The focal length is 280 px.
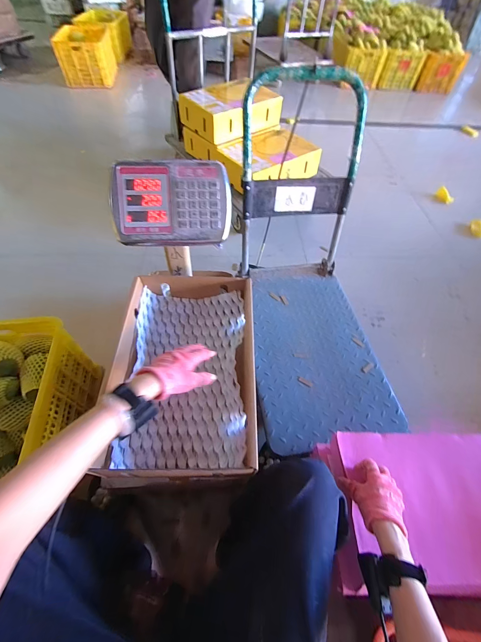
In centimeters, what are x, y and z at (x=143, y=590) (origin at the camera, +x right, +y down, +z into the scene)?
(-17.3, 48.0, 49.1)

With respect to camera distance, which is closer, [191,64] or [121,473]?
[121,473]

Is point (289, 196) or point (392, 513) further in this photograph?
point (289, 196)

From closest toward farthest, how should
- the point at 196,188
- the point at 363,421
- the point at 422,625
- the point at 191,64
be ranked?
the point at 422,625 → the point at 196,188 → the point at 363,421 → the point at 191,64

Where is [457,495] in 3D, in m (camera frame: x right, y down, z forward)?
(0.453, 0.364, 0.575)

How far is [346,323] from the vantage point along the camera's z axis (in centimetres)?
96.2

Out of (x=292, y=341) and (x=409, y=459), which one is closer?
(x=409, y=459)

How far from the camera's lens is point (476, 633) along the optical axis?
1.806 ft

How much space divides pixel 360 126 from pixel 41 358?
1076 mm

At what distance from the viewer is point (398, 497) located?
0.490 metres

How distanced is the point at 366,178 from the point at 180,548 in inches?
84.12

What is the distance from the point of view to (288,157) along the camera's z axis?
3.881 ft

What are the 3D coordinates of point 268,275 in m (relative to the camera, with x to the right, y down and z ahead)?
(0.110, -0.174, 1.064)

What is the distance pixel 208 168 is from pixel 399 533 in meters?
0.734

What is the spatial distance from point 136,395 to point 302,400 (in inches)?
21.62

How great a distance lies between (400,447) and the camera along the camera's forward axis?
607mm

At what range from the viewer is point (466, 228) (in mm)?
1457

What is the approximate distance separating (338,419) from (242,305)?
43.1 centimetres

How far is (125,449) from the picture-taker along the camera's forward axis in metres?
0.490

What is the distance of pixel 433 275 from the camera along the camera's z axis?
137.9cm

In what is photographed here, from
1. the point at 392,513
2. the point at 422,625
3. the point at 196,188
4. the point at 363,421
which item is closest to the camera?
the point at 422,625

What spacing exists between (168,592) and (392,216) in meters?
1.835

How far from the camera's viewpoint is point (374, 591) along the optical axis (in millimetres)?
421
